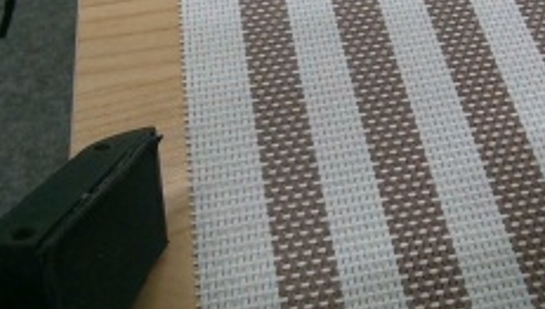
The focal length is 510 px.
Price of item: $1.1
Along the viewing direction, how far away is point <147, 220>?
About 3.4 in from the camera.
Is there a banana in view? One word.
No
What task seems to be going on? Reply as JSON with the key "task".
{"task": "unclear"}
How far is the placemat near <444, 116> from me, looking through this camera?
4.3 in.
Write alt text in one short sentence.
A woven striped mat lies on a light wooden surface beside a black gripper part.
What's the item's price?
$1.1
